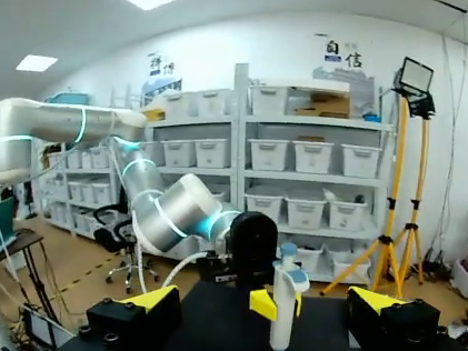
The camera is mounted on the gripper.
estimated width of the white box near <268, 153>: 0.25 meters
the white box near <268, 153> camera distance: 1.69 meters
